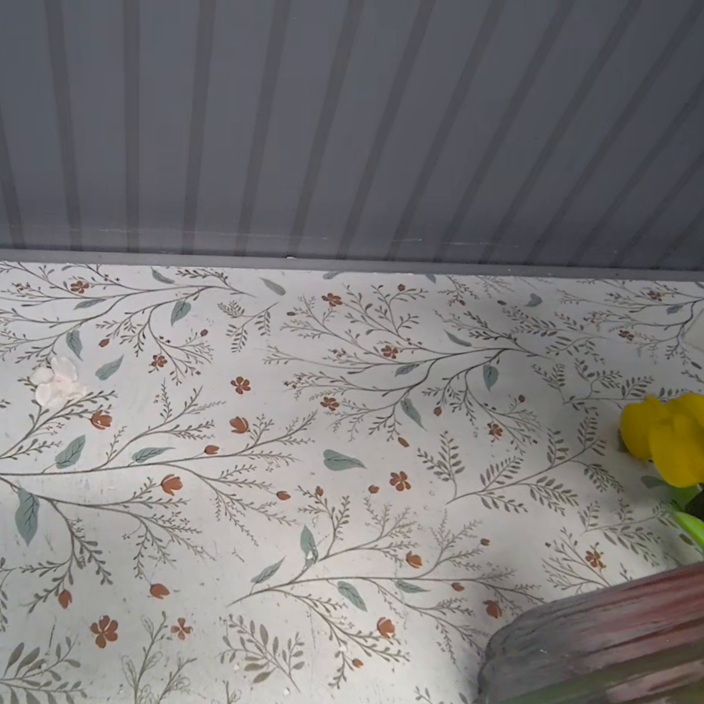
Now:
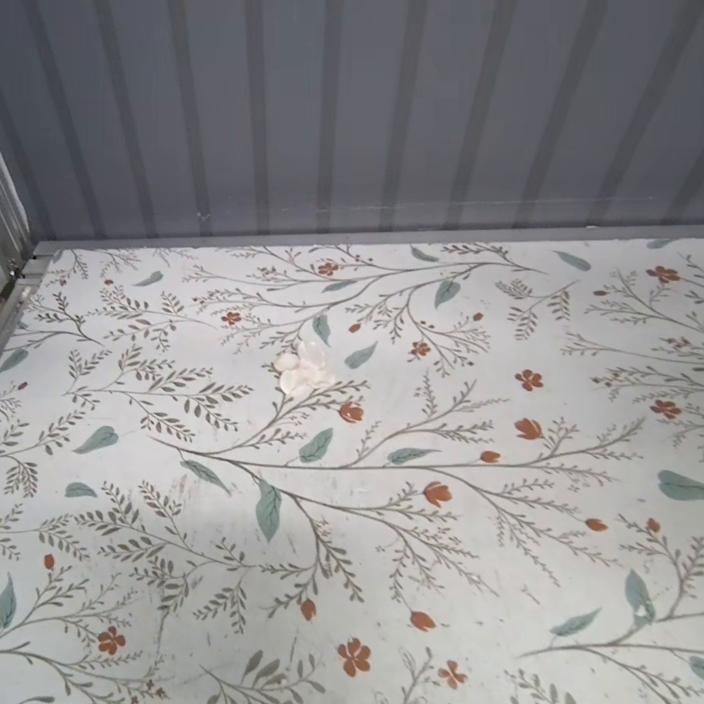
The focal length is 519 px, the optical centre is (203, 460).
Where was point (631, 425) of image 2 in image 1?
[307, 417]
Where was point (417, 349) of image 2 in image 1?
[157, 361]
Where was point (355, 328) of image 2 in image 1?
[104, 343]
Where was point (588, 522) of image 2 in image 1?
[278, 494]
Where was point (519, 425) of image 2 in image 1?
[233, 422]
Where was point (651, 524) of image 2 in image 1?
[318, 491]
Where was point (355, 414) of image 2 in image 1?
[104, 421]
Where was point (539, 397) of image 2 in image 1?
[247, 398]
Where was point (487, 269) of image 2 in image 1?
[212, 292]
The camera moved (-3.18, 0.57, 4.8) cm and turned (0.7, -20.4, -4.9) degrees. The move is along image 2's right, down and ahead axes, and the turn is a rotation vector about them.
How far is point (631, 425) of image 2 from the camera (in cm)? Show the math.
Same point in image 1: (307, 417)
Lens distortion: small
Without the rotation = (307, 417) rotated by (-0.7, 20.4, 4.9) degrees = (527, 437)
Parallax in x = 527 - 631 = -104 px
Pixels from centre = 527 - 203 = 324 px
Depth = (focal length * move right - pixels from centre * move ahead) / parallax = (519 * (-3.18) - 324 * 4.8) / (-104) = (-1650.42 - 1555.2) / (-104) = -3205.62 / (-104) = 30.8 cm
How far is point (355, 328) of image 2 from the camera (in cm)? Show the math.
Same point in image 1: (104, 343)
Lens distortion: small, but non-square pixels can throw off triangulation
Estimated depth ≈ 38.7 cm
